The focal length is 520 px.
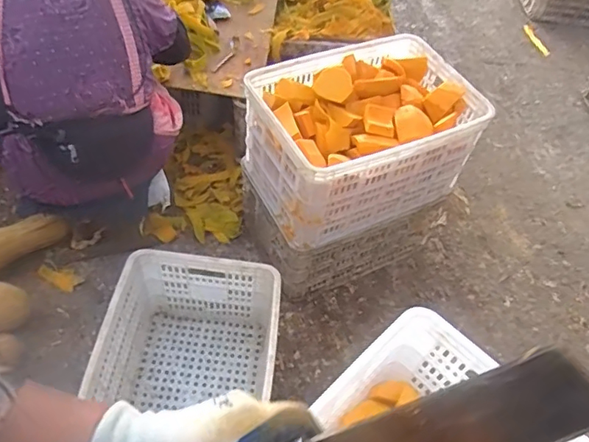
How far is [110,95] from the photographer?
124.0 cm

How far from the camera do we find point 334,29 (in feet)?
6.980

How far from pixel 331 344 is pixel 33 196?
908mm

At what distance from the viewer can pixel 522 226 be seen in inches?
72.93

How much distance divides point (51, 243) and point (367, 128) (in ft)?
3.469

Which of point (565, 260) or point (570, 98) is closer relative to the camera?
point (565, 260)

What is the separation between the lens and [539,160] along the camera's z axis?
2.124 m

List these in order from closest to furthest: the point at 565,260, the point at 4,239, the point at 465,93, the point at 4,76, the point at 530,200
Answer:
1. the point at 4,76
2. the point at 465,93
3. the point at 4,239
4. the point at 565,260
5. the point at 530,200

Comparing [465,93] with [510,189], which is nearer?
[465,93]

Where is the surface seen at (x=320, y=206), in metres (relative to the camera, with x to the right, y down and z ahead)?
(0.062, -0.034, 1.216)

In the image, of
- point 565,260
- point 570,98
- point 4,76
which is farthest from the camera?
point 570,98

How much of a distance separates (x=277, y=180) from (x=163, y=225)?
577mm

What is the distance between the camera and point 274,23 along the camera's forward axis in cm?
215.4

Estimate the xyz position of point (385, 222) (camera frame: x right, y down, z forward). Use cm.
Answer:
(25.5, 0.3, 144.5)

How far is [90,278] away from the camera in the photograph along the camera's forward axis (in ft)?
5.114

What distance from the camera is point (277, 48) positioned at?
2.058 metres

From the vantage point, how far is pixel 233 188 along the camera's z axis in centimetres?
189.2

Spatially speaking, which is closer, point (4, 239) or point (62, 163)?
point (62, 163)

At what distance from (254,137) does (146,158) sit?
0.955 ft

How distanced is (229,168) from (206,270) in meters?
0.709

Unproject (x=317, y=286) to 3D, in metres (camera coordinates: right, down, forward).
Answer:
(0.072, 0.204, 1.591)

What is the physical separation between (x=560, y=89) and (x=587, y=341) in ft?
4.610

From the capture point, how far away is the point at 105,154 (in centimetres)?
123.4
